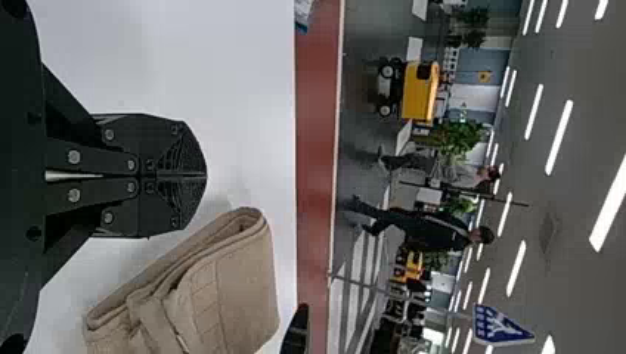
how far away is the surface at (236, 142) from the camera in this shot That's 39 centimeters.
how far away is the surface at (585, 118) from the camera in this shot That's 447 centimeters.
how far away is the surface at (349, 264) from the camera in this shot That's 468 centimeters.
how far away is the surface at (603, 204) from the camera in this shot That's 354 centimeters.
how far away is the surface at (483, 289) from the camera in this shot That's 893 centimeters.
how far away is the surface at (579, 182) from the camera in this shot That's 425 centimeters.
How far into the scene is the surface at (390, 185), counting from the camera? Close to 697 centimeters.
